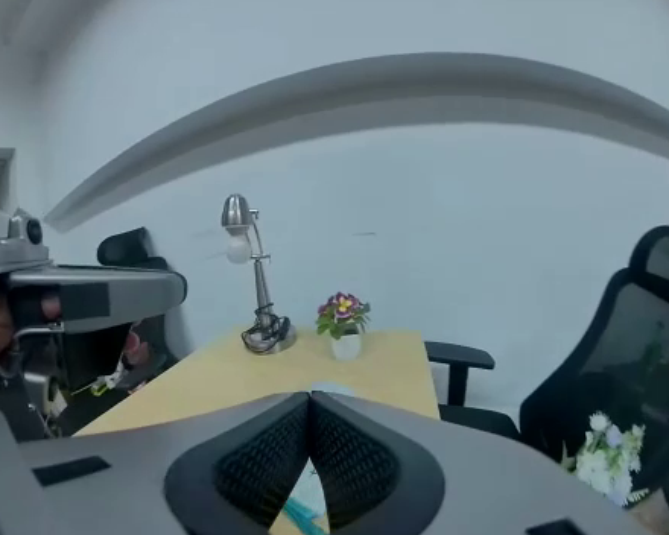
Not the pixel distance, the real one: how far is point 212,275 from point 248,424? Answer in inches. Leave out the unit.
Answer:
38.4
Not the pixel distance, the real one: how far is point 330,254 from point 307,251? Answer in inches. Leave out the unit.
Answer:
3.3
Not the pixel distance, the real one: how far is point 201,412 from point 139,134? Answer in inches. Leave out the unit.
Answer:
40.4
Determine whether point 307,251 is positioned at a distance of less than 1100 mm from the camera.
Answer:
Yes
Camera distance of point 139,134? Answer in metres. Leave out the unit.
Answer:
0.658
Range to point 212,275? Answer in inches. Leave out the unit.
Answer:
35.6
